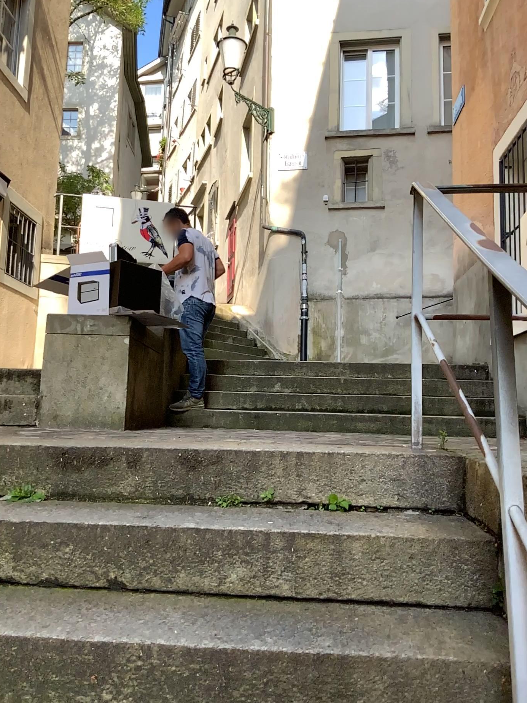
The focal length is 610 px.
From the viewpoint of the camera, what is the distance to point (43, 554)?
63.5 inches

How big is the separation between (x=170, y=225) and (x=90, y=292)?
129cm

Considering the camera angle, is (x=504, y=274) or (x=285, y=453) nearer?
(x=504, y=274)

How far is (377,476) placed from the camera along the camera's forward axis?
6.17 ft

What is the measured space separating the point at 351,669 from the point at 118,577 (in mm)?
649

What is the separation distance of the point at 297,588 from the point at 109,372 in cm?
227

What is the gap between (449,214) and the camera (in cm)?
147

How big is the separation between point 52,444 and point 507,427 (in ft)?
4.68

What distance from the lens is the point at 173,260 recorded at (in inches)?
191

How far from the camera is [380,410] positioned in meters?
4.74

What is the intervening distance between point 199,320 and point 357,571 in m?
3.51

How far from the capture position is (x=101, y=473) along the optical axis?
76.3 inches

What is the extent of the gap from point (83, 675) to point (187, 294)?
373 cm

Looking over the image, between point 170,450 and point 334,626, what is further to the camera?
point 170,450

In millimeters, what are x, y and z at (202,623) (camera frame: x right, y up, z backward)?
(-135, -595, -1352)

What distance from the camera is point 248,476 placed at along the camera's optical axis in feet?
6.25

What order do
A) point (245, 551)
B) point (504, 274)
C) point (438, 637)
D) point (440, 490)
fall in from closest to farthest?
point (504, 274) < point (438, 637) < point (245, 551) < point (440, 490)

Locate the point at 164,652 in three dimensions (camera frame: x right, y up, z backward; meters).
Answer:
(-0.20, -0.62, -1.27)

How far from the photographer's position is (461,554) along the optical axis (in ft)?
5.02

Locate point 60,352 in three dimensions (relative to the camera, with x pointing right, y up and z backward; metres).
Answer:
(-1.17, -0.01, -3.55)

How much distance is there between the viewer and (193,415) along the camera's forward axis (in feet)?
14.7

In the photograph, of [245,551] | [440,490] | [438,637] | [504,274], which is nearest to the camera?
[504,274]
